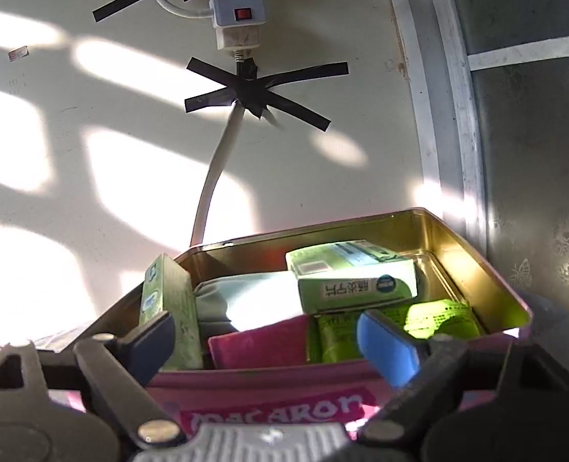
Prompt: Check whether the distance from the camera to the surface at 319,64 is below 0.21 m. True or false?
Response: False

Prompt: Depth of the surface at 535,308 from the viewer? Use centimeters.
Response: Roughly 26.7 cm

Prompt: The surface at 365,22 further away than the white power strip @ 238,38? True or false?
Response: True

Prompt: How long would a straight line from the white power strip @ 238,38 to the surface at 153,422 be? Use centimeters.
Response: Roughly 44.9 cm

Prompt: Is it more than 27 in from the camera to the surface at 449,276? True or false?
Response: False

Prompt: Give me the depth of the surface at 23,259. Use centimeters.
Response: Roughly 42.7 cm

